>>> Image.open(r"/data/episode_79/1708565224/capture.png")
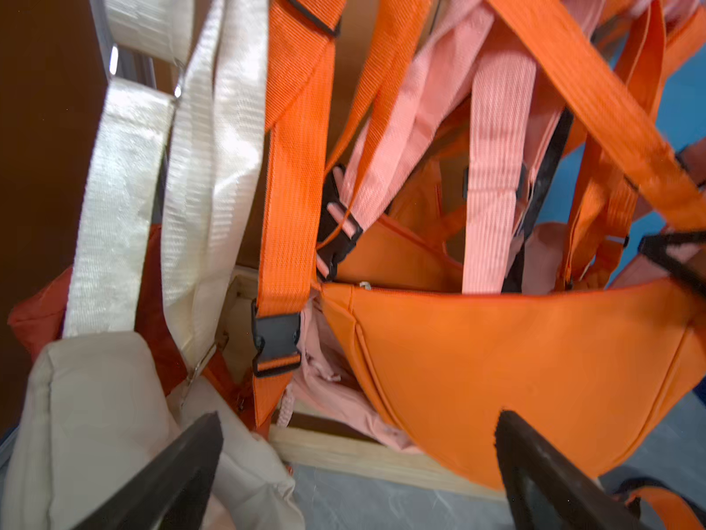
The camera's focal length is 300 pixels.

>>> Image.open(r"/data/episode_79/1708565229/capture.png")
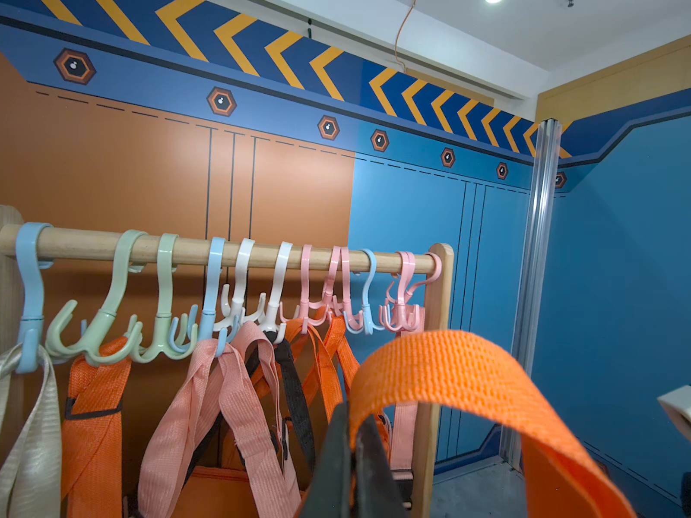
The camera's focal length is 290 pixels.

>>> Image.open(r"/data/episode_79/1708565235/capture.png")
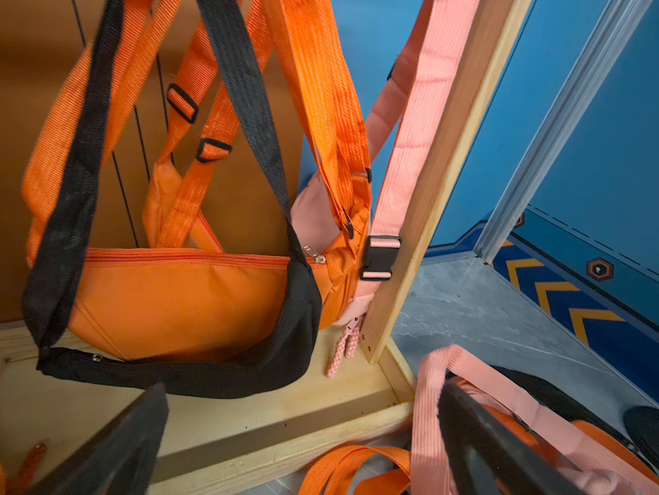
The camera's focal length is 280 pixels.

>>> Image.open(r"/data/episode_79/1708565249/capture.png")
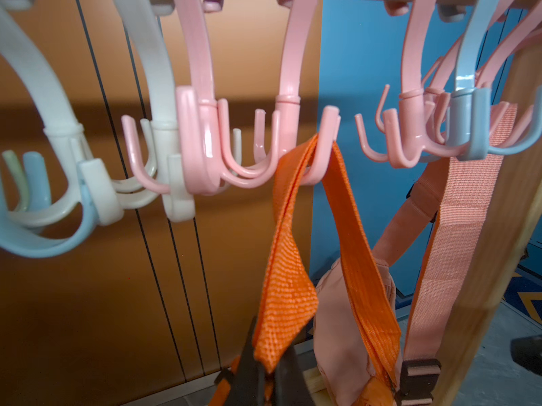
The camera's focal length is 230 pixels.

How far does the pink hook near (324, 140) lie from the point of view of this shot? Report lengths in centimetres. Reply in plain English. In camera coordinates, the pink hook near (324, 140) has a depth of 8.7 cm.
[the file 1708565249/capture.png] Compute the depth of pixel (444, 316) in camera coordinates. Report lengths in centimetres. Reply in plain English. Pixel (444, 316) lies at roughly 25.7 cm from the camera.
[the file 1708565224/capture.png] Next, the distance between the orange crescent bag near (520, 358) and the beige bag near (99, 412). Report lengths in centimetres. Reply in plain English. Straight-line distance, the orange crescent bag near (520, 358) to the beige bag near (99, 412): 28.9 cm.
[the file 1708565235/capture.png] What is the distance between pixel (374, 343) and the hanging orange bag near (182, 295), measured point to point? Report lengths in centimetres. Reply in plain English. Pixel (374, 343) and the hanging orange bag near (182, 295) sit about 29.3 cm from each other.
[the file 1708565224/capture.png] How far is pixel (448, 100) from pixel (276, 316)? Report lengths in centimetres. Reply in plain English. The vector from pixel (448, 100) to pixel (276, 316) has a length of 20.7 cm.
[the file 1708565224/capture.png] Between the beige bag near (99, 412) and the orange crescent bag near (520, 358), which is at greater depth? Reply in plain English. Between the beige bag near (99, 412) and the orange crescent bag near (520, 358), the object deeper in the scene is the orange crescent bag.
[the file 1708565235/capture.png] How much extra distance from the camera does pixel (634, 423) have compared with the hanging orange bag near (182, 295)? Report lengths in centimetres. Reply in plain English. The extra depth of pixel (634, 423) over the hanging orange bag near (182, 295) is 18.4 cm.
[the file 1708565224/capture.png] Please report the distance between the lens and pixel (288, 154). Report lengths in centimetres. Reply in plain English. Measured from the camera, pixel (288, 154) is 21.9 cm away.
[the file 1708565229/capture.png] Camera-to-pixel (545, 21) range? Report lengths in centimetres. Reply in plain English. Pixel (545, 21) is at a depth of 185.6 cm.
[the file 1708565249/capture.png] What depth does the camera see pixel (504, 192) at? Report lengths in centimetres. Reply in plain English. The camera sees pixel (504, 192) at a depth of 19.4 cm.
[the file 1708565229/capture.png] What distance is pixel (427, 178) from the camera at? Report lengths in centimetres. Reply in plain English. The distance from the camera to pixel (427, 178) comes out to 69.0 cm.
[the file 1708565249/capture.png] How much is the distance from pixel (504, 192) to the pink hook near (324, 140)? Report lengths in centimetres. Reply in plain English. As the crow flies, pixel (504, 192) to the pink hook near (324, 140) is 20.8 cm.
